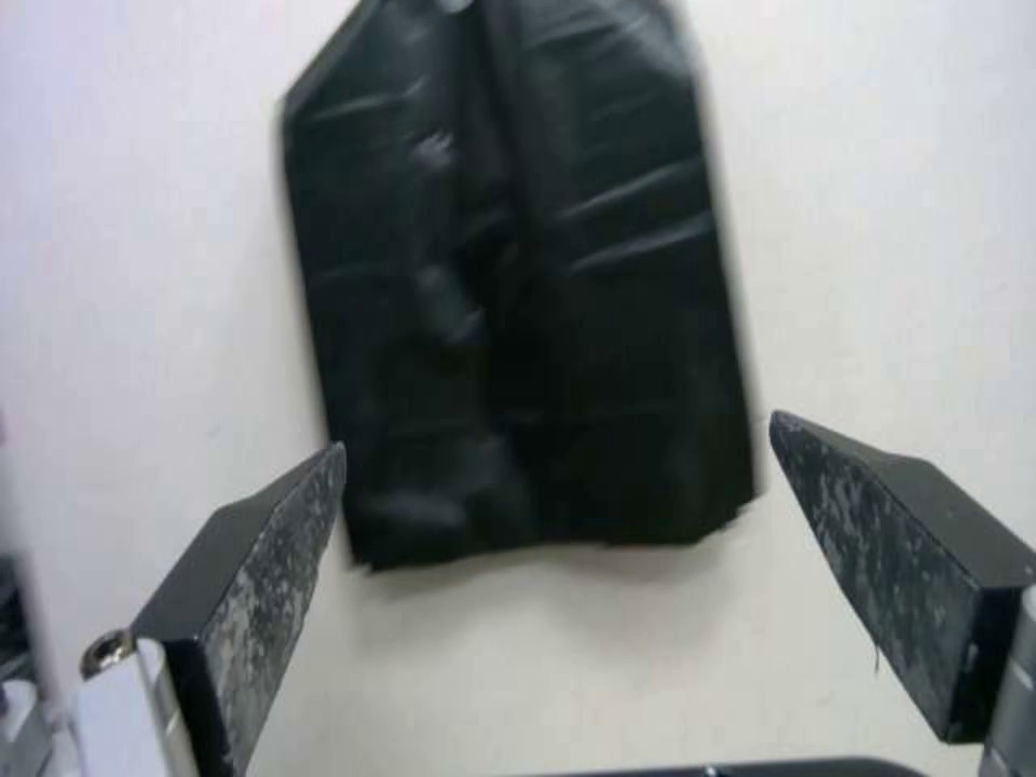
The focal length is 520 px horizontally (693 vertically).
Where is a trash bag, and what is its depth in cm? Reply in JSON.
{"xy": [498, 176], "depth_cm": 35.2}
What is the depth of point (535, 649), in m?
0.464
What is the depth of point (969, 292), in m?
0.341
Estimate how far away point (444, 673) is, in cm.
49.2
